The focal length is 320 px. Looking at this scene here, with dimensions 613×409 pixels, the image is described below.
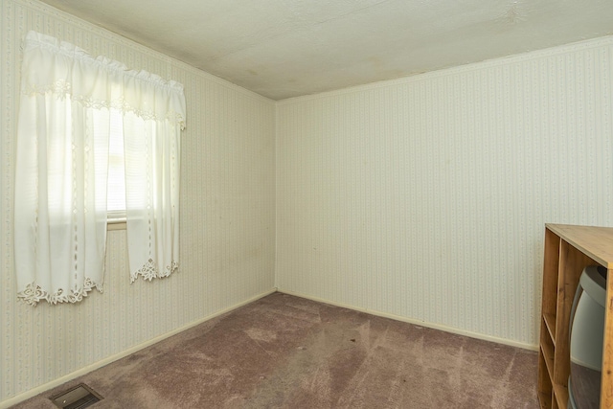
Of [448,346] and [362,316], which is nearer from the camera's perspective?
[448,346]

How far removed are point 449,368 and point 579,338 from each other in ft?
3.67

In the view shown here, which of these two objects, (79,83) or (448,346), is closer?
(79,83)

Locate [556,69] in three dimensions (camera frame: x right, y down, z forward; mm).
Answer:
(1793, -971, 2311)

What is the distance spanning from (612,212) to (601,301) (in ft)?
5.24

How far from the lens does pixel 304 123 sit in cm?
349

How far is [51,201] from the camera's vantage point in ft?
6.04

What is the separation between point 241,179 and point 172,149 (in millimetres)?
870

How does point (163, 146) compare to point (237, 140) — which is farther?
point (237, 140)

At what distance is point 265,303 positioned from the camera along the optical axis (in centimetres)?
336

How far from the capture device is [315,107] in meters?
3.39

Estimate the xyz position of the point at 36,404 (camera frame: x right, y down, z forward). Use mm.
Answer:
(-1474, 1095, 1758)

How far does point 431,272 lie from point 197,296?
6.75 ft

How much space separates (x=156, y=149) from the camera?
2.36 meters

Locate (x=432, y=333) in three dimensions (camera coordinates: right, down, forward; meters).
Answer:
(1.04, 1.07, 2.66)

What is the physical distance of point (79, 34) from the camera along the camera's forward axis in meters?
2.00

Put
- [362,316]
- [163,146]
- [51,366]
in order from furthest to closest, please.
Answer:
[362,316]
[163,146]
[51,366]

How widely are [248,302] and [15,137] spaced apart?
2.34 meters

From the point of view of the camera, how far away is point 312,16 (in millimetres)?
1953

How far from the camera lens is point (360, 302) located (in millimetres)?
3164

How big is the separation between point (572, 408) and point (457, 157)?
1.89 m

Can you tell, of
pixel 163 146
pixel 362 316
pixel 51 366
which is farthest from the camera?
pixel 362 316

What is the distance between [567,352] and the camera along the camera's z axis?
145cm
